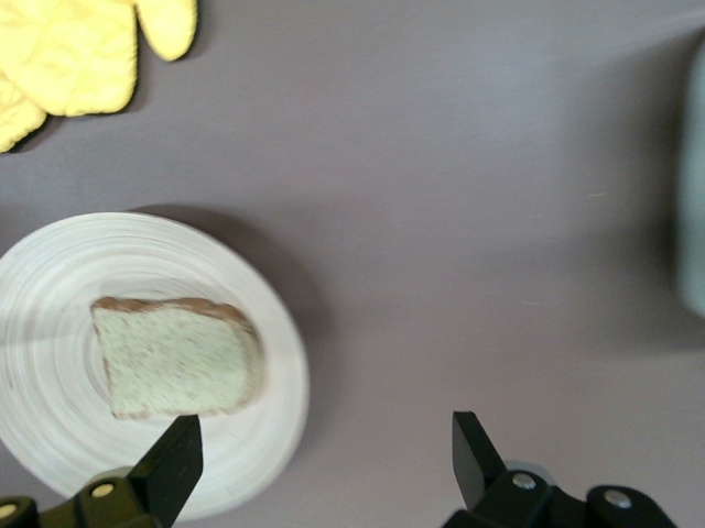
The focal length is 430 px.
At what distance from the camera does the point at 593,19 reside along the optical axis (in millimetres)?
331

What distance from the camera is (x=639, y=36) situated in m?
0.33

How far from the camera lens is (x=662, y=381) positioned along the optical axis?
0.40m

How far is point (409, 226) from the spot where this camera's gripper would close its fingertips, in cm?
23.7

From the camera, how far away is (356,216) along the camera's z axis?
37.3cm

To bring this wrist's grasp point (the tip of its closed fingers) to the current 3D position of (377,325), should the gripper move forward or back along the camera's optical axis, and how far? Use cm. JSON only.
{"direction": "forward", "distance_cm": 23.4}

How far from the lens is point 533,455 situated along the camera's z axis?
1.402ft

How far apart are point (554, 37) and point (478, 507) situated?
1.185 ft

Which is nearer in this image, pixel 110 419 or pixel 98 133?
pixel 98 133

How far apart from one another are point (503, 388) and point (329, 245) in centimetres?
21.7

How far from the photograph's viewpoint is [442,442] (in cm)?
42.6

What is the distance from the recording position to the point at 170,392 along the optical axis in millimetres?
388

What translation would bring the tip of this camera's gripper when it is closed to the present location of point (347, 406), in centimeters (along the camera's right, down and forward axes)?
(0.3, 7.9, 25.7)

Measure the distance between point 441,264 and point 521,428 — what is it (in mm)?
189

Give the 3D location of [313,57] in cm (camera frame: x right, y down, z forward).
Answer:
(-3.4, -16.8, 34.2)

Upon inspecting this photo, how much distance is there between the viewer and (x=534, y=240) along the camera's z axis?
14.73 inches

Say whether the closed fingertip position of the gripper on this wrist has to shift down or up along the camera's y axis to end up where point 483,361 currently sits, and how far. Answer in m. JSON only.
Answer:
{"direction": "down", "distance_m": 0.031}

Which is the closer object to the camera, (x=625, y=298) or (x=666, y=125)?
(x=666, y=125)

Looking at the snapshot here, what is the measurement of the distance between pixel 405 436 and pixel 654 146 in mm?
344

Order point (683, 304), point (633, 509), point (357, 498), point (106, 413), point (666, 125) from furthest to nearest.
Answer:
point (357, 498) → point (106, 413) → point (683, 304) → point (666, 125) → point (633, 509)

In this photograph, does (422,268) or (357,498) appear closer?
(422,268)

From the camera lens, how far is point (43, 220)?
377mm

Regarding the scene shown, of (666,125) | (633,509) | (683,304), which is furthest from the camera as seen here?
(683,304)

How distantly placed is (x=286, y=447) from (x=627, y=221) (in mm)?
364

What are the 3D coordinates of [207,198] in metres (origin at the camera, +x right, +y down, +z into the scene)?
(-0.130, -0.059, 0.373)

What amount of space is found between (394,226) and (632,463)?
13.57 inches

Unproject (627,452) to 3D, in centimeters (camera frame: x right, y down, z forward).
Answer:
(27.3, 18.8, 42.4)
